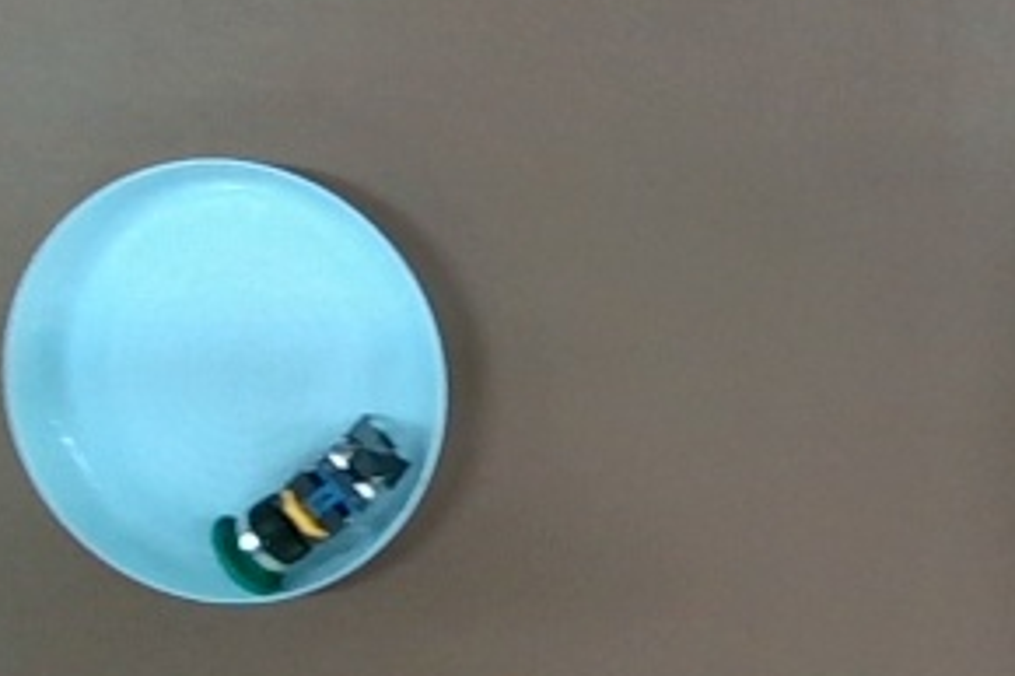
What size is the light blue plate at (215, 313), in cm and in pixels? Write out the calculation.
Physical size ~ 18.7 cm
Edges: (5, 383), (446, 383)
Apparent size = 446 - 5 = 441 px
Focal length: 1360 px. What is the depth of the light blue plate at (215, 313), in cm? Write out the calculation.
Depth = focal length * physical size / apparent size = 1360 * 18.7 / 441 = 57.7 cm
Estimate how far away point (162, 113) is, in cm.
56.0
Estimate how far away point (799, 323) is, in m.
0.55
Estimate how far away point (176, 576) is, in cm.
56.8
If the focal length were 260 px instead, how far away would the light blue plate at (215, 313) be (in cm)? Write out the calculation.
Depth = focal length * physical size / apparent size = 260 * 18.7 / 441 = 11.0 cm
